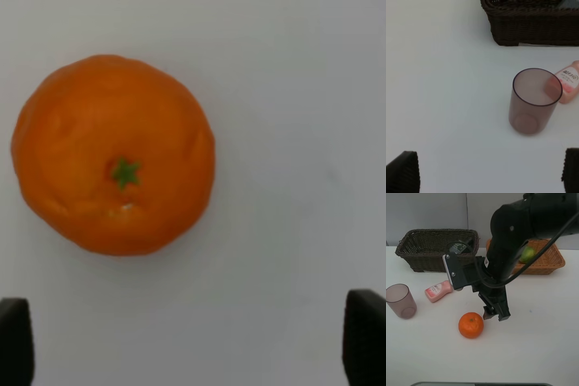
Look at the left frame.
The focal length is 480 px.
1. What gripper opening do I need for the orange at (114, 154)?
69 mm.
